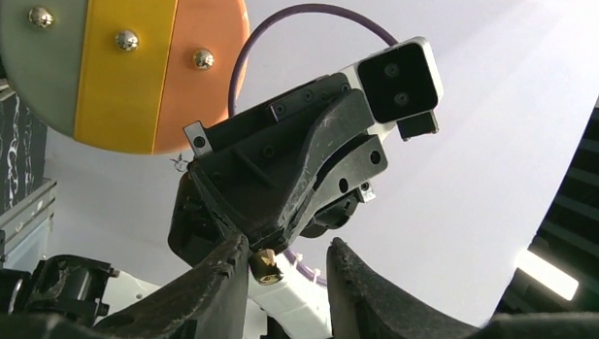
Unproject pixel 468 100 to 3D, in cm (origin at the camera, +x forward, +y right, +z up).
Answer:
(78.3, 31.1, 12.6)

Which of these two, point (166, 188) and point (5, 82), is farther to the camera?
point (166, 188)

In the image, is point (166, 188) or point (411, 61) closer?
point (411, 61)

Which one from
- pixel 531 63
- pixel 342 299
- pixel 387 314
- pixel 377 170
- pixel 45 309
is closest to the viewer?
pixel 387 314

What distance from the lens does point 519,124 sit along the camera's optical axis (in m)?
0.810

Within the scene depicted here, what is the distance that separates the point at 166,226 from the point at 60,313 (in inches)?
13.46

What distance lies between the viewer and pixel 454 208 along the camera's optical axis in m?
0.840

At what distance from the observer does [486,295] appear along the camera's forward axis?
92.2 cm

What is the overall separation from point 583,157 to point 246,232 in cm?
289.1

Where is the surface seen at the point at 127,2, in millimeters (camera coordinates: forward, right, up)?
(407, -165, 160)

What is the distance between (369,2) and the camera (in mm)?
714

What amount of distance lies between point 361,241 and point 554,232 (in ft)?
7.364

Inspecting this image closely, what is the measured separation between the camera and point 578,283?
7.494ft

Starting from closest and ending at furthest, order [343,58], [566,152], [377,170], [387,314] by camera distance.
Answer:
1. [387,314]
2. [377,170]
3. [343,58]
4. [566,152]

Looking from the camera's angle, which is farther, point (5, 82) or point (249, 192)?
point (5, 82)

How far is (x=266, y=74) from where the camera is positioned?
2.335ft

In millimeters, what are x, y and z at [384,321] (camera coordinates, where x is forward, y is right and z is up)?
(72, 15, -26)

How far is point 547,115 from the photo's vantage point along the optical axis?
81.1cm

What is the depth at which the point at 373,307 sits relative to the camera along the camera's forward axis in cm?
8.1

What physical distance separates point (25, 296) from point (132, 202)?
309mm

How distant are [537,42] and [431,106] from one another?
2.141ft

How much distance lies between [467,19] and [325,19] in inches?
9.95

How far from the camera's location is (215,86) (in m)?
0.450
